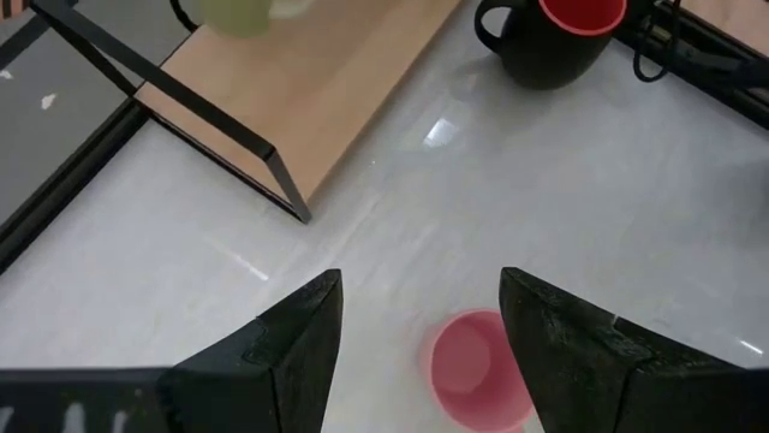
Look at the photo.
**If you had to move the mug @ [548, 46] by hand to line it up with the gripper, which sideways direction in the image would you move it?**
left

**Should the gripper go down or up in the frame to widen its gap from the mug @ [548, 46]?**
down

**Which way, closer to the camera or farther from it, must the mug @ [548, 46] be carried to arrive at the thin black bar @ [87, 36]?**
closer

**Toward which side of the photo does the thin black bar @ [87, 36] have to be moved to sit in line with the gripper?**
right

